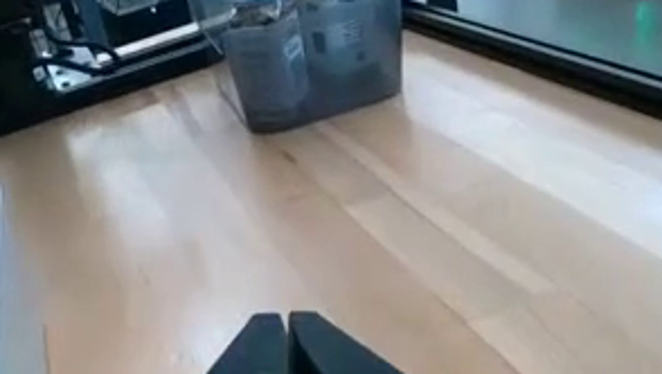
Input: Find the distance between the spot at (246,251) and the camera. (Unit: inches)
Output: 16.0
Input: How far from the camera would you say the spot at (73,221) is (inches)?
Output: 18.3
Input: What's the camera depth reading for the spot at (226,86) (inches)?
Output: 23.9
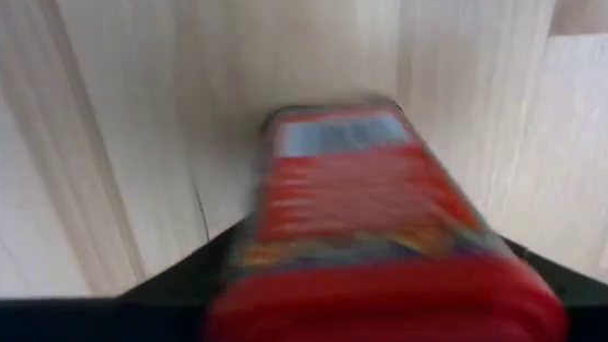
Input: Find the distance between the spot at (329,7) and the camera. (Unit: inches)
Output: 3.9
Input: How far from the camera would you say the spot at (253,96) is (inches)?
Output: 4.3
Input: What's the camera depth reading for the spot at (135,146) (inches)?
Output: 4.6
